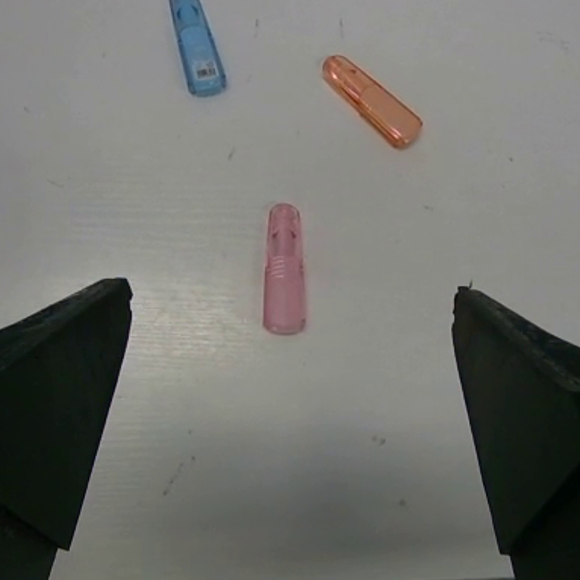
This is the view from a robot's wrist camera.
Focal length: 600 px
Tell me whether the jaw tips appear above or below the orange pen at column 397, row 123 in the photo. In the photo, the jaw tips are below the orange pen at column 397, row 123.
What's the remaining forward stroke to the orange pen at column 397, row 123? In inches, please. About 9.6in, forward only.
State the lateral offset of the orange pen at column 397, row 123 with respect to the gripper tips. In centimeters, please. It's 6.4cm right.
